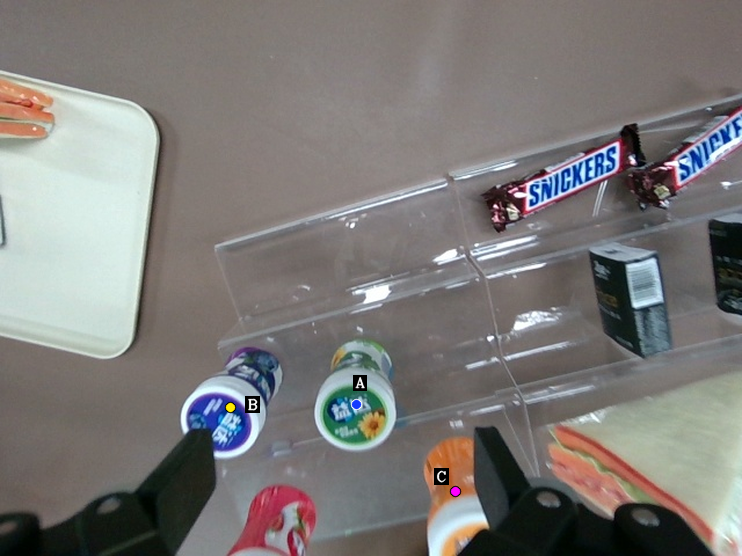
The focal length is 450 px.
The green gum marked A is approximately 5.2 cm in width.
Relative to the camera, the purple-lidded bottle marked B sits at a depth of 30.2 cm.
